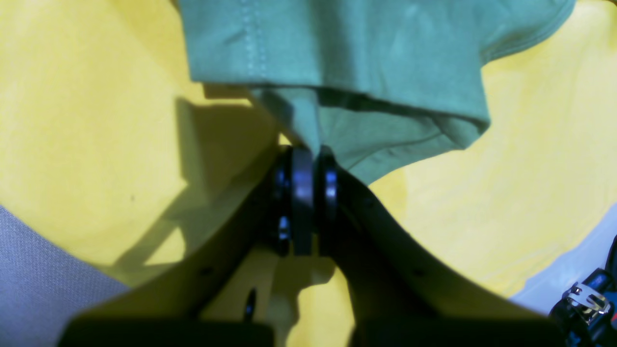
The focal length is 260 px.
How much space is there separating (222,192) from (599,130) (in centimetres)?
25.8

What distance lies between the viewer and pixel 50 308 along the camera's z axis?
0.397 feet

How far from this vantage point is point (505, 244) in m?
0.20

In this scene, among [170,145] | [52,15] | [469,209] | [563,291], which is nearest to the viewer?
[52,15]

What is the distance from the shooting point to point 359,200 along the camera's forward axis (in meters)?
0.09

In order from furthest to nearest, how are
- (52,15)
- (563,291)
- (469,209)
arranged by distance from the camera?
(563,291) → (469,209) → (52,15)

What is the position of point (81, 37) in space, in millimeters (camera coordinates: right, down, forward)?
(-70, -42, 80)

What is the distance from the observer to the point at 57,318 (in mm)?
125

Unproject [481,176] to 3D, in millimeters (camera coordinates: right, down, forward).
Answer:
(109, 2, 167)

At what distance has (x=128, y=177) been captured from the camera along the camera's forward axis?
105mm

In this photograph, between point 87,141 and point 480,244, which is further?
point 480,244

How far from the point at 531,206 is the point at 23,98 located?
0.916 ft

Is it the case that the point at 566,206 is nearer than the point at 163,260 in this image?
No

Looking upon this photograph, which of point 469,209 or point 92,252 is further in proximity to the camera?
point 469,209

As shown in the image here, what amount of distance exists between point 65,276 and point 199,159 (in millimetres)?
81

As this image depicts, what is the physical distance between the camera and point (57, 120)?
0.289 feet

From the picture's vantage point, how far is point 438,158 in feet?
0.50

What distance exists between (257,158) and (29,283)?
4.46 inches

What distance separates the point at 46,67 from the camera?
0.08 metres

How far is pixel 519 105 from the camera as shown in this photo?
0.501 ft

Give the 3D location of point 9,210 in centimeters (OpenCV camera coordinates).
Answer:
(-11.2, 1.4, 9.6)

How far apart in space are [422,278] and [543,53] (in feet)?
0.52

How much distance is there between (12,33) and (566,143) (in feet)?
0.93
